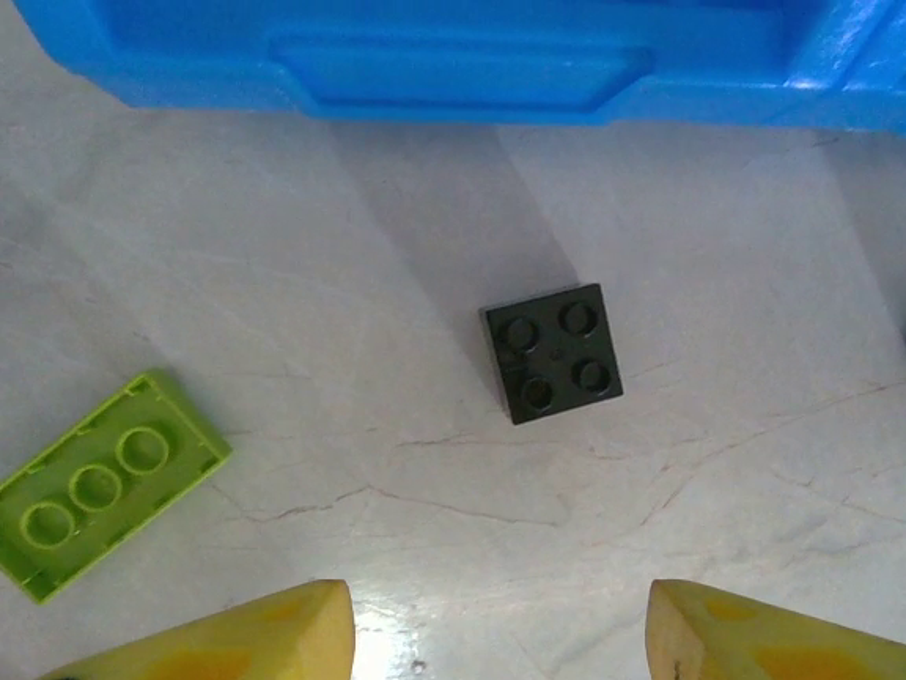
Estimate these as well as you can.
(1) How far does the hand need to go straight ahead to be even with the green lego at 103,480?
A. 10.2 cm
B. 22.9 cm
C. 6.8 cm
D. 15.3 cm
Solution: C
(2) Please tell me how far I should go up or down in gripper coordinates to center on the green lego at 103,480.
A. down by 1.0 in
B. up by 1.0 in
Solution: A
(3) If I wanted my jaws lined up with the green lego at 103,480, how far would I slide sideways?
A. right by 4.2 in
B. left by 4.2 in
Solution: B
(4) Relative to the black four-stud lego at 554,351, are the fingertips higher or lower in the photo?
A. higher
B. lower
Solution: B
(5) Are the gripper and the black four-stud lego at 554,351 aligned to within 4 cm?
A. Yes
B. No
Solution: A
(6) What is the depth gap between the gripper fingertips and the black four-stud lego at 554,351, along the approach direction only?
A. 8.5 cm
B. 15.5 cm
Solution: A
